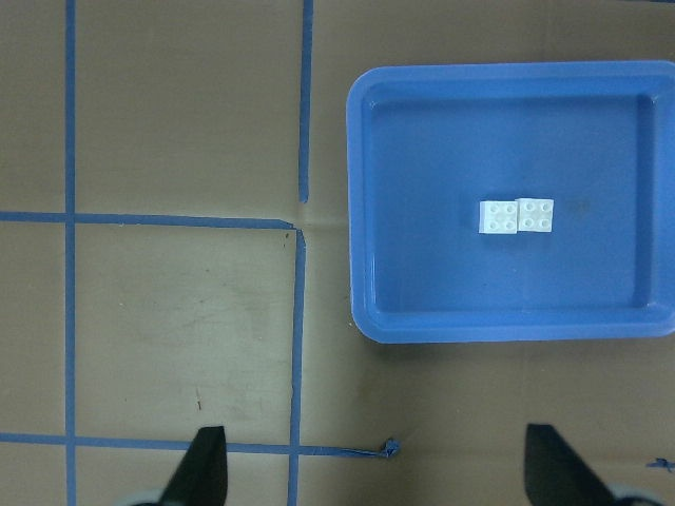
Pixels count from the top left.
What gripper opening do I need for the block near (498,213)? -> 36 millimeters.
